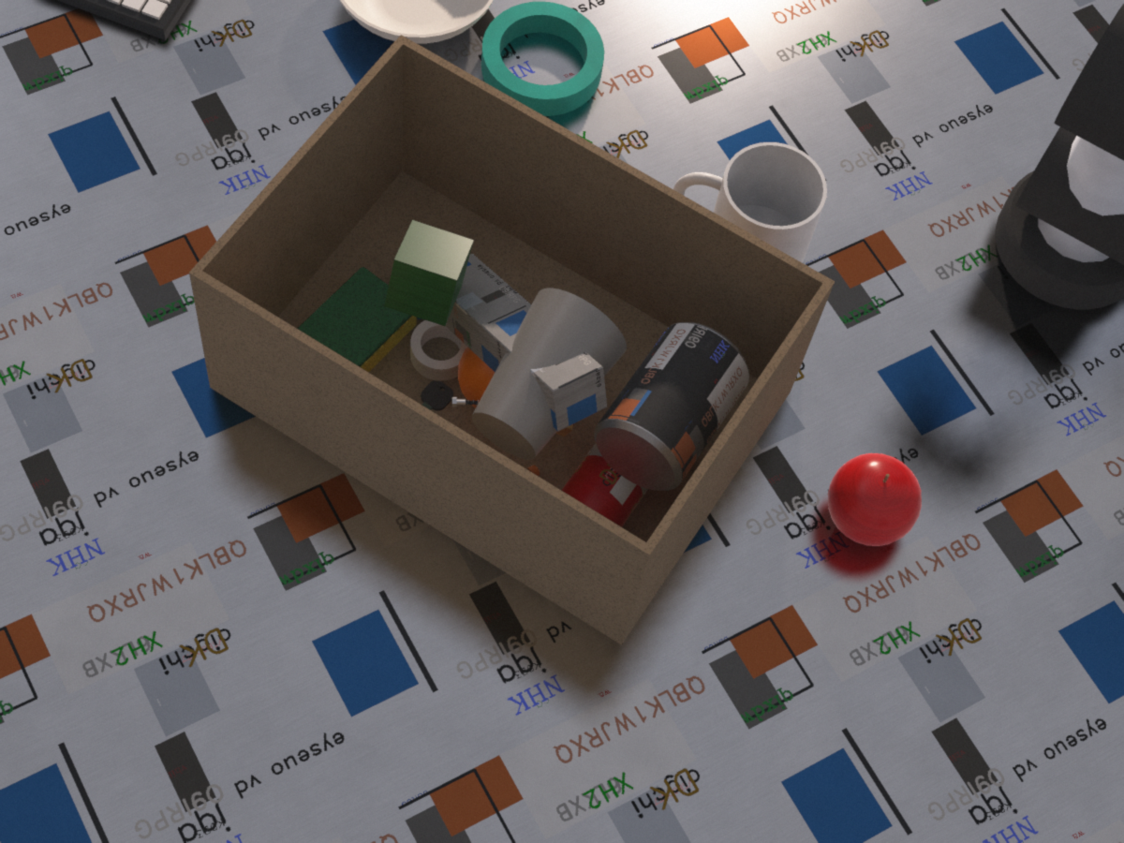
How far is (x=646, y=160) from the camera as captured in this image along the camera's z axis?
158.8 centimetres

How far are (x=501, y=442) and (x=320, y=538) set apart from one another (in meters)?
0.17

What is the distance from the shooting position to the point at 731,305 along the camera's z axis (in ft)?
4.71

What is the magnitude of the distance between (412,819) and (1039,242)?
0.70m

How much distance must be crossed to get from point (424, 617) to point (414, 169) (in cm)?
39.2

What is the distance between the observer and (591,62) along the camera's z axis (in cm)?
160.1

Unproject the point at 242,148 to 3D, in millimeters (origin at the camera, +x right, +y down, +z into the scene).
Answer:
(-268, -229, 1560)

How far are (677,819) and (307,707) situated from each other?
277mm

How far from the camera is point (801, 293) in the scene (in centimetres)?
136.8

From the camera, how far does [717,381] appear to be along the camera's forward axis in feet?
4.45

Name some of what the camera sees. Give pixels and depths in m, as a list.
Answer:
- can (672, 406): 1.333 m

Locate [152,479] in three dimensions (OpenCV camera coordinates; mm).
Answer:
(-312, 44, 1415)

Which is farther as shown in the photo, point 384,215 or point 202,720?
point 384,215

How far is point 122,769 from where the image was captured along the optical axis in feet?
4.30

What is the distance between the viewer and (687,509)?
1290mm

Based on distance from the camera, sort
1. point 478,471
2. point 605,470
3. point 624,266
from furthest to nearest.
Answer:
1. point 624,266
2. point 605,470
3. point 478,471

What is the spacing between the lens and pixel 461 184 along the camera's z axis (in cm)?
152.2
